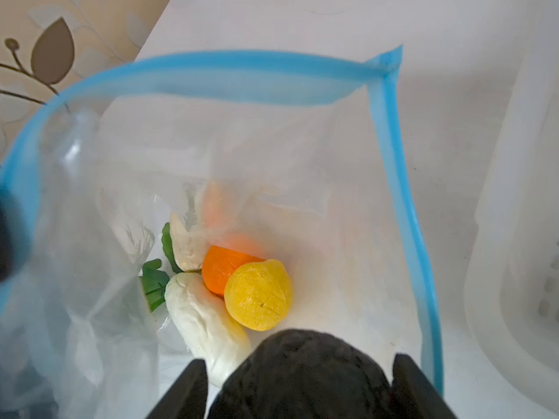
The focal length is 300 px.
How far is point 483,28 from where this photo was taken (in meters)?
0.282

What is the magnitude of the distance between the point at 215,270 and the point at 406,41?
307mm

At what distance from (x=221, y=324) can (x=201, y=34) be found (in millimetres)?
471

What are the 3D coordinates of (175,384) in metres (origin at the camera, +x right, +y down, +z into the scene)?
(-0.025, 0.040, 0.075)

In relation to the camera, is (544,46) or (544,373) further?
(544,46)

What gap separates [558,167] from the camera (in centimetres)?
21.3

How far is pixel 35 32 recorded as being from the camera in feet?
1.758

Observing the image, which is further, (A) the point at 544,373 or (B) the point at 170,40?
(B) the point at 170,40

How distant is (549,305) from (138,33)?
0.798 meters

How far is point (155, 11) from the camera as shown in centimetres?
67.6

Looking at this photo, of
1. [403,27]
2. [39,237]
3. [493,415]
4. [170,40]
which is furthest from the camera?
[170,40]

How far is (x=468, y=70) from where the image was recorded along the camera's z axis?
10.82 inches

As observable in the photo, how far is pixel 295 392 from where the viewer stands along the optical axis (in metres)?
0.071

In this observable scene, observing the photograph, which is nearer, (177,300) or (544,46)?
(544,46)

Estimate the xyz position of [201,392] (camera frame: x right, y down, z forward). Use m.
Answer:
(-0.020, 0.045, 0.079)

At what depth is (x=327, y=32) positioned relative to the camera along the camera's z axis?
0.382 metres

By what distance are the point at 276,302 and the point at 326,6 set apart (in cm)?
37.5

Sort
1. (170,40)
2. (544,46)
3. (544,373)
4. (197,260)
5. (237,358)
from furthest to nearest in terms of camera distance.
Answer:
1. (170,40)
2. (197,260)
3. (237,358)
4. (544,46)
5. (544,373)

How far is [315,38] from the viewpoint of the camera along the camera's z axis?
38.8 centimetres

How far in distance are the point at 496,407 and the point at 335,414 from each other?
19.6 centimetres

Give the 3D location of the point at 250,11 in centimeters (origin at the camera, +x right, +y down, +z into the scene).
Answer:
(-4.5, -30.1, 48.0)

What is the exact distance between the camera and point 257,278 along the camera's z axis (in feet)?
0.779

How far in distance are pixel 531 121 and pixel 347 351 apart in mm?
150
